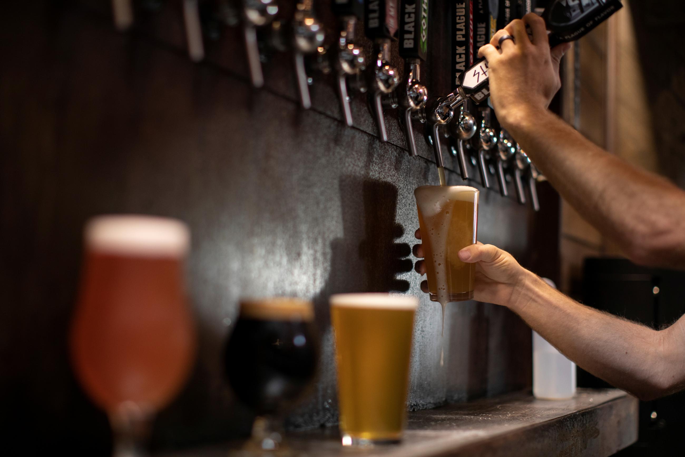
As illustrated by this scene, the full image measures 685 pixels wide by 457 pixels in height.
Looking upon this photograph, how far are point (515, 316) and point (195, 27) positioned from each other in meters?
1.56

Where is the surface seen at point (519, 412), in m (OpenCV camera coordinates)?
(0.38, 0.40, 1.49)

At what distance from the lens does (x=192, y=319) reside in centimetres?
89

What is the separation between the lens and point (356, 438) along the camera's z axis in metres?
0.93

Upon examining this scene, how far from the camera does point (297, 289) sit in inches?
43.4

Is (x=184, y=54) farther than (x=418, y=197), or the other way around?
(x=418, y=197)

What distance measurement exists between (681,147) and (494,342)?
11.5ft

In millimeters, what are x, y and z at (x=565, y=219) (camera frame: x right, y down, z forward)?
(889, -38, 2736)

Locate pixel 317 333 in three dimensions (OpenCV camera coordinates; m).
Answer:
(-0.04, 0.18, 1.15)

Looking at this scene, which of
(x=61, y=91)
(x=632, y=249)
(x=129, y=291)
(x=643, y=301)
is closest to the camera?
(x=129, y=291)

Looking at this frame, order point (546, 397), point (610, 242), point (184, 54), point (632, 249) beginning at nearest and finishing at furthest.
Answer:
1. point (184, 54)
2. point (632, 249)
3. point (546, 397)
4. point (610, 242)

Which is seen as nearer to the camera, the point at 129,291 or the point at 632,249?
the point at 129,291

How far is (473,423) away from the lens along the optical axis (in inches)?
49.1

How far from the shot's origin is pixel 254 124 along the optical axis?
102 centimetres

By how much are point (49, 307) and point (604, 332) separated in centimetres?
133

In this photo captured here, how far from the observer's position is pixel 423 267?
4.76ft

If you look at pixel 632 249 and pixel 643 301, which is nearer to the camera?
pixel 632 249

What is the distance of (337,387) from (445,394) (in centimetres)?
52

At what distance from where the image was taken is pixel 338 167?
123cm

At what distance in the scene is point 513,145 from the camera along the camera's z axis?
1.86 m

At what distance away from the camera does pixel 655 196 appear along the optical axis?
1156mm

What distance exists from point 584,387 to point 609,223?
1.30m

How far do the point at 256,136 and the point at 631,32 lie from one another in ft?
12.0
